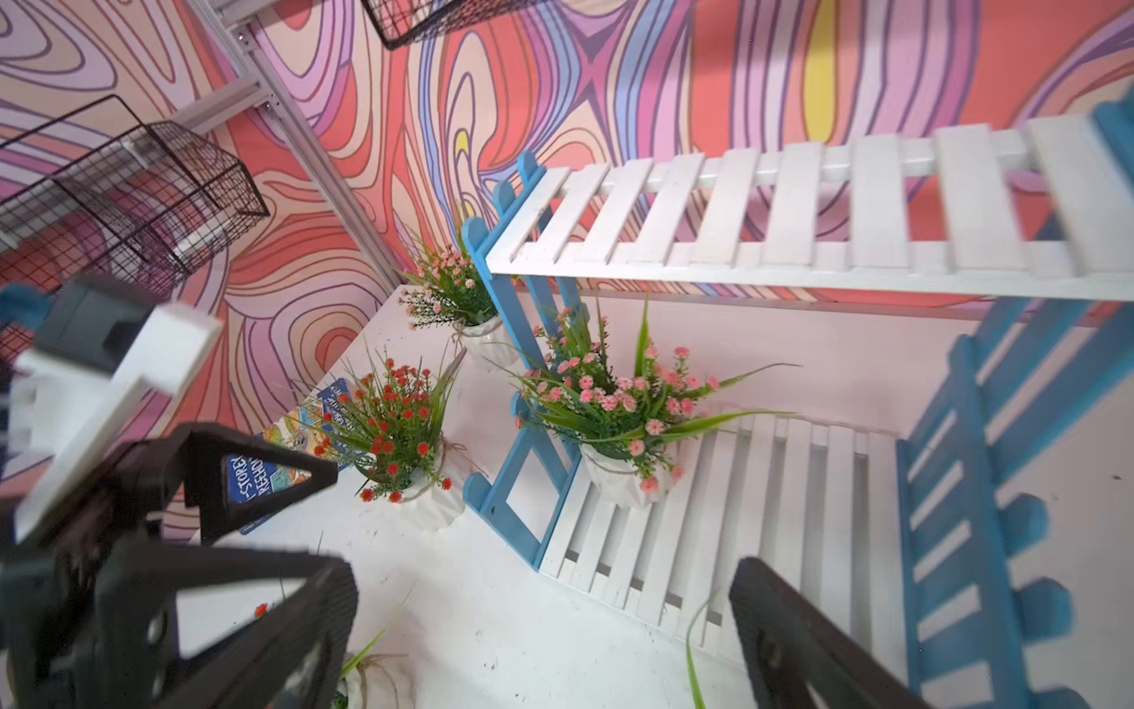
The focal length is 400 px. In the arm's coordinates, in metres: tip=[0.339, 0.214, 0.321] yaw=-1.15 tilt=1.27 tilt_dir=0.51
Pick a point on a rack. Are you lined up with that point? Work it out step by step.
Rack: pixel (923, 500)
Spot straight below the gripper: below the picture
Gap right in the picture ~ 0.223 m
Gap up in the picture ~ 0.113 m
Picture right, in the arm's axes = (cos(yaw), sin(yaw)) = (cos(-1.15), sin(-1.15)) = (0.408, -0.913)
Picture up, in the arm's axes = (-sin(yaw), cos(yaw)) = (0.913, 0.408)
Move = gap right * picture right + gap up * picture up = 0.223 * (0.408, -0.913) + 0.113 * (0.913, 0.408) = (0.194, -0.157) m
Target = tip + move = (0.339, 0.214) + (0.194, -0.157) = (0.533, 0.057) m
Distance to move = sqrt(0.194**2 + (-0.157)**2) = 0.250 m
Lined up (within 0.02 m)? 0.250 >= 0.02, so no
